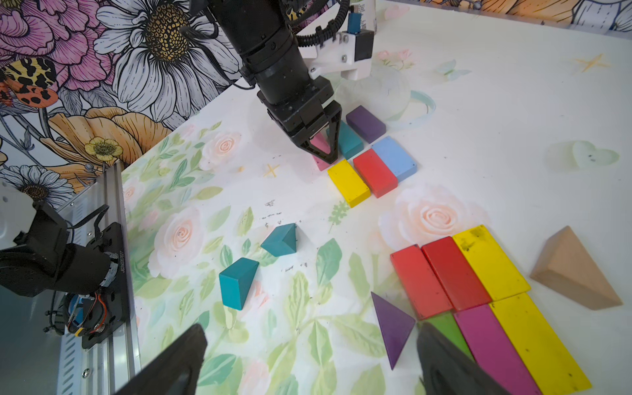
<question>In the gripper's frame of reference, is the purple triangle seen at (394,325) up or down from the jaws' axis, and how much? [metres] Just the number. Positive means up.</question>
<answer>-0.078</answer>
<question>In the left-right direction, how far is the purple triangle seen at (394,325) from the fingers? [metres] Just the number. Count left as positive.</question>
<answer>-0.069</answer>
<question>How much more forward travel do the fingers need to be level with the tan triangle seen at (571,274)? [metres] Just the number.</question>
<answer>0.066</answer>
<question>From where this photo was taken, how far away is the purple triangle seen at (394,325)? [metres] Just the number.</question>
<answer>0.186</answer>
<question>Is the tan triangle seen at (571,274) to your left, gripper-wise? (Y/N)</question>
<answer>N.</answer>
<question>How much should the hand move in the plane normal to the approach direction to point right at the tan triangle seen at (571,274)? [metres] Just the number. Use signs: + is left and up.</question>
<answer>-0.195, -0.028</answer>
